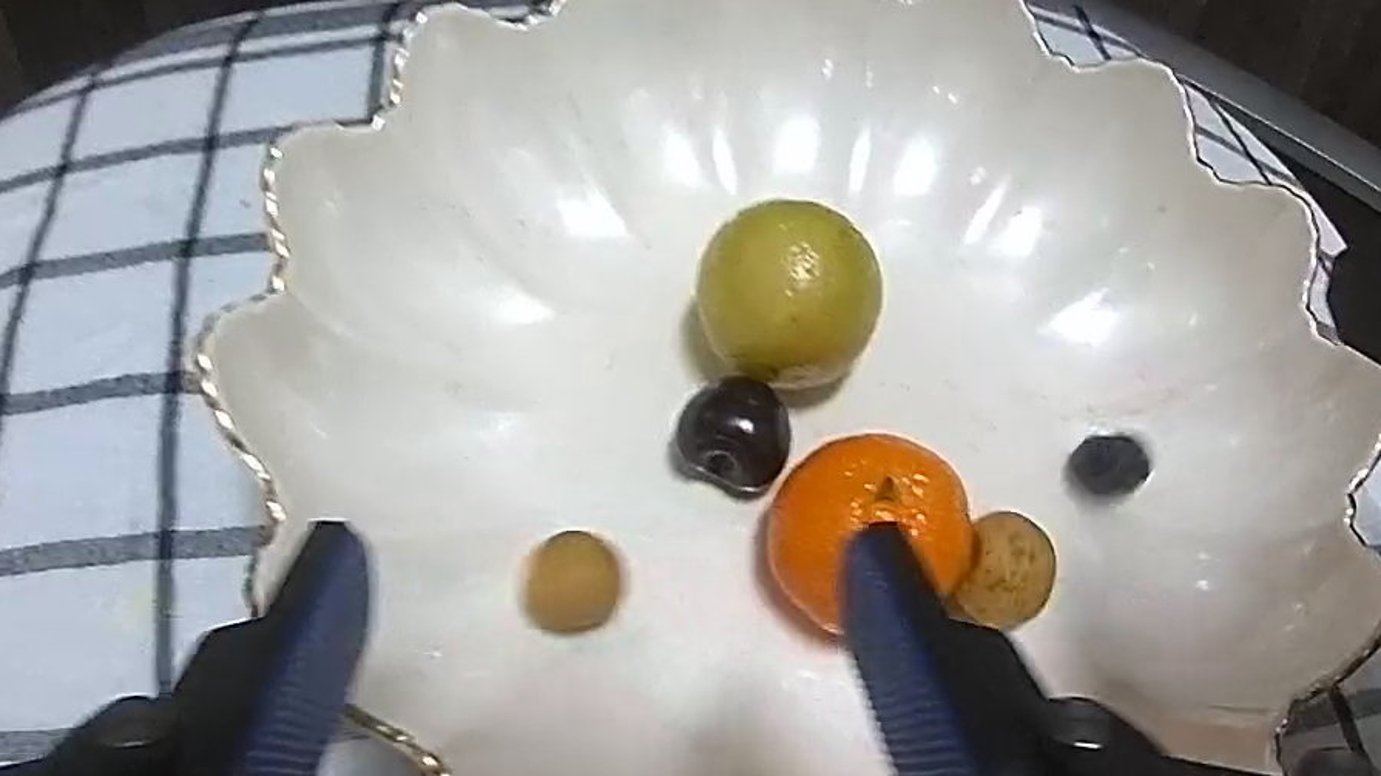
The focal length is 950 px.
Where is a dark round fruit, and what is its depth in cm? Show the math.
Position in the image: (732, 434)
Endpoints: (713, 484), (758, 381)
Size in the image = √((758 − 713)² + (484 − 381)²) = 112 px
True size ≈ 2.7 cm
Distance = focal length × true size ÷ size in the image = 950 × 2.7 ÷ 112 = 22.9 cm
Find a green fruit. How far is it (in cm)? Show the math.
Position in the image: (790, 281)
Endpoints: (788, 199), (788, 388)
Size in the image = 388 − 199 = 189 px
True size ≈ 4.6 cm
Distance = focal length × true size ÷ size in the image = 950 × 4.6 ÷ 189 = 23.1 cm
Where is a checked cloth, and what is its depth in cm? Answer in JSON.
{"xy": [2, 525], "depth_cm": 22.0}
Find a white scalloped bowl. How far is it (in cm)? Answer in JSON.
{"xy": [465, 364], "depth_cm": 24.8}
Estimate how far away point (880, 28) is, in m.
0.286
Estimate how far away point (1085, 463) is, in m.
0.220
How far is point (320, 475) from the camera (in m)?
0.190
